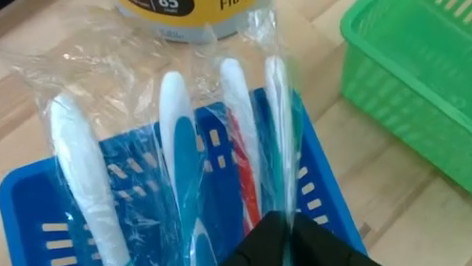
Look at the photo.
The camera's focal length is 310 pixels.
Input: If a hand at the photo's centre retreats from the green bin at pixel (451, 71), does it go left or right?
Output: left
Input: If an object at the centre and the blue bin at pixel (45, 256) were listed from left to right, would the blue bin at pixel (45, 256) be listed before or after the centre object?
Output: before
